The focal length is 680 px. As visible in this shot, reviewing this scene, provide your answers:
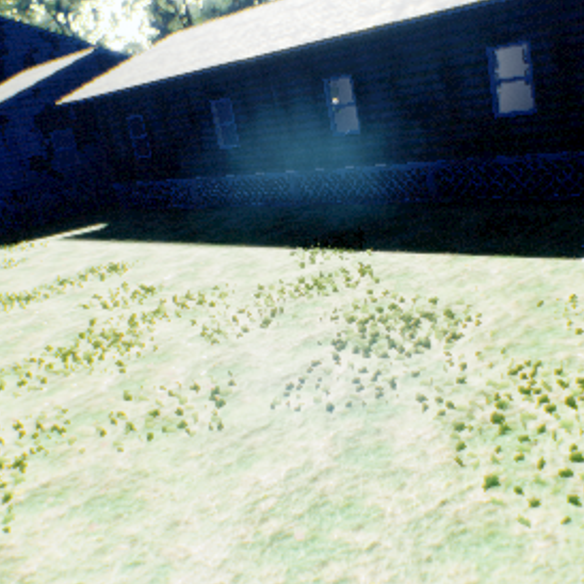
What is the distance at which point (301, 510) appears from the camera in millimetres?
5803

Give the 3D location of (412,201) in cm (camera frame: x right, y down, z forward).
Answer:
(323, -245, 1793)

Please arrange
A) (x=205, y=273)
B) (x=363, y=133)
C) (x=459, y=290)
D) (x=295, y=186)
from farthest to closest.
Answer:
1. (x=295, y=186)
2. (x=363, y=133)
3. (x=205, y=273)
4. (x=459, y=290)

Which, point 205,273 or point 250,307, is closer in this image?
point 250,307

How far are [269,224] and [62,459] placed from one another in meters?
11.9

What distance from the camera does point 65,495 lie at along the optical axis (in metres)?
6.81

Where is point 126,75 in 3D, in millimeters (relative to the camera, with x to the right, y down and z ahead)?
(-6062, -8060, 25048)

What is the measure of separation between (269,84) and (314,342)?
1259 centimetres

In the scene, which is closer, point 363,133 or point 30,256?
point 363,133

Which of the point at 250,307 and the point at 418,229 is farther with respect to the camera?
the point at 418,229

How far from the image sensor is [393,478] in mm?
5982

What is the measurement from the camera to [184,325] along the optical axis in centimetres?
1136

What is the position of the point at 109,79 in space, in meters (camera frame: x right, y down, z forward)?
(-6.93, -8.18, 25.97)

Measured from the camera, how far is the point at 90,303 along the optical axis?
13.6 meters

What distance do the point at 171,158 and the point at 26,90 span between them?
26.2 feet

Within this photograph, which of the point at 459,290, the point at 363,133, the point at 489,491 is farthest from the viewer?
the point at 363,133

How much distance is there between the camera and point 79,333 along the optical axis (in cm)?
1179

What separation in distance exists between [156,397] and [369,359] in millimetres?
2711

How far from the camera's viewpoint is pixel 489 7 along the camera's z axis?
1467 cm

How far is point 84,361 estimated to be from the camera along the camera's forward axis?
10556 millimetres

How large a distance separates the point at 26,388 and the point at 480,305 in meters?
6.53

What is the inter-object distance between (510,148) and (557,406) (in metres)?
10.2

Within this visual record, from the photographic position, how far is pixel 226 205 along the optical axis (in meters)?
23.3
